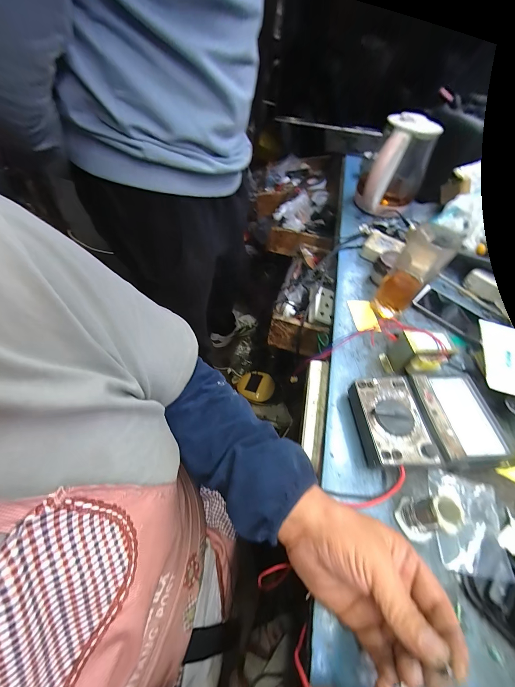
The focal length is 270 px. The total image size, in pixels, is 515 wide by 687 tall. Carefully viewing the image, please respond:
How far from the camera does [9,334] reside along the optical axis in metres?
0.138

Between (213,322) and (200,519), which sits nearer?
(200,519)

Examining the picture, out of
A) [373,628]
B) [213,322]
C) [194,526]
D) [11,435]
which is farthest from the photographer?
[213,322]

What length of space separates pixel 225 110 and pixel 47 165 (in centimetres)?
27.1

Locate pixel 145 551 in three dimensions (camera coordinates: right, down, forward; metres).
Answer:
(-0.090, 0.166, 0.215)

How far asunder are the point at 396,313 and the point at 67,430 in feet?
1.614

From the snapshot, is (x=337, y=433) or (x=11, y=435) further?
(x=337, y=433)

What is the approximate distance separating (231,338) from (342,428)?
1111mm

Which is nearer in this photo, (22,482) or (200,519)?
(22,482)

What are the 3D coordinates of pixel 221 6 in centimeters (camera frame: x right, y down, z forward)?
(-3.2, -30.4, 24.2)

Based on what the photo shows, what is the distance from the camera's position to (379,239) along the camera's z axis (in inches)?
23.06

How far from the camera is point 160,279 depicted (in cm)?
55.1

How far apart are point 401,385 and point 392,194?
595mm

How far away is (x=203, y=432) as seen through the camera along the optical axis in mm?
310

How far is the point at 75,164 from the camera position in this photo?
38.9 cm

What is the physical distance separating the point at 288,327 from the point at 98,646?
0.508 m

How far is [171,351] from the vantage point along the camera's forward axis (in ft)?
0.890

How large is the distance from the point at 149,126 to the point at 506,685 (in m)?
0.673

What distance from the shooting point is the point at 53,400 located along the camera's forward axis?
147 millimetres

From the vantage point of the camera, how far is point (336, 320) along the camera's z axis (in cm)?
48.0

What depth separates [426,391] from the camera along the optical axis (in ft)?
1.142

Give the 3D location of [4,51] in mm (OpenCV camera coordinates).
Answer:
(-216, -249, 229)

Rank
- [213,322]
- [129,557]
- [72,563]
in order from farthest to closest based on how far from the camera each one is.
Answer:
[213,322]
[129,557]
[72,563]
